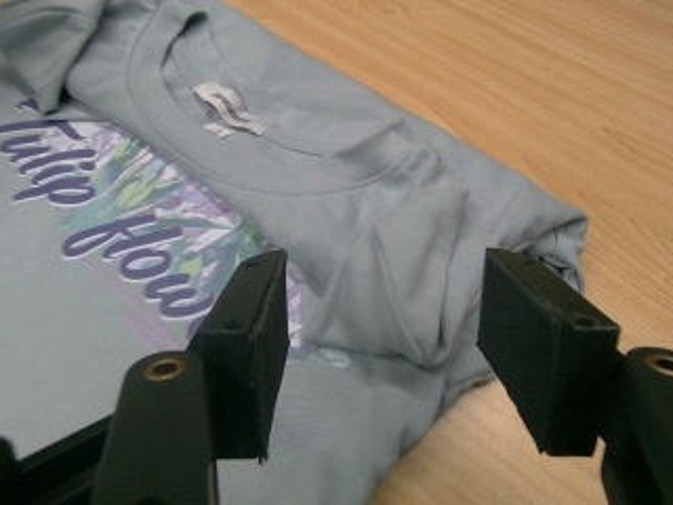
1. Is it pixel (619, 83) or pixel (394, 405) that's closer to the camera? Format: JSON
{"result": "pixel (394, 405)"}
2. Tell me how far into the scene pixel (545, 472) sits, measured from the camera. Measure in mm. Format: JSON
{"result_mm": 164}
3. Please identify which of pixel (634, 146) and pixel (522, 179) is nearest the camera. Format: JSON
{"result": "pixel (522, 179)"}
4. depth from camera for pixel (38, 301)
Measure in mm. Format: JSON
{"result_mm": 185}
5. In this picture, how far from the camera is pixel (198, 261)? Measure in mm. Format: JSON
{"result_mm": 199}
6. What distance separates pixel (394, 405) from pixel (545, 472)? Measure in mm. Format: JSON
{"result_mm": 59}
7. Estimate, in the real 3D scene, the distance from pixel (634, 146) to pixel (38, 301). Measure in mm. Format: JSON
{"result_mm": 306}
